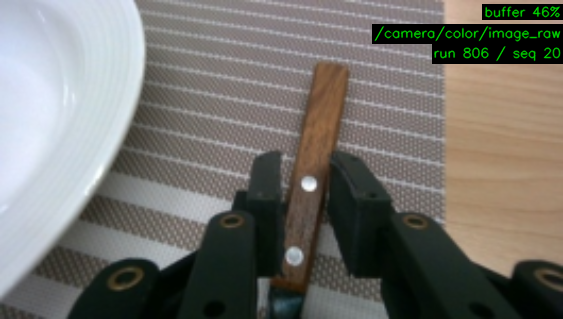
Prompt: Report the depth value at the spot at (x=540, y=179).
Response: 11.7 centimeters

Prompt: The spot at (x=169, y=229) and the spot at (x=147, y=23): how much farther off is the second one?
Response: 5.3 centimeters

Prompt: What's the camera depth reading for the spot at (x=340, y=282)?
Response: 10.1 centimeters

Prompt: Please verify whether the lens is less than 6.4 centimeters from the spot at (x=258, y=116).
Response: No

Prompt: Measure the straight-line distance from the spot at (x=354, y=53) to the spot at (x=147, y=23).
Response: 11.7 centimeters

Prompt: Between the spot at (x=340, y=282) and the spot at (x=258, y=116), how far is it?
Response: 7.7 centimeters

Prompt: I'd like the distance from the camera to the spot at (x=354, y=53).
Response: 14.9 centimeters

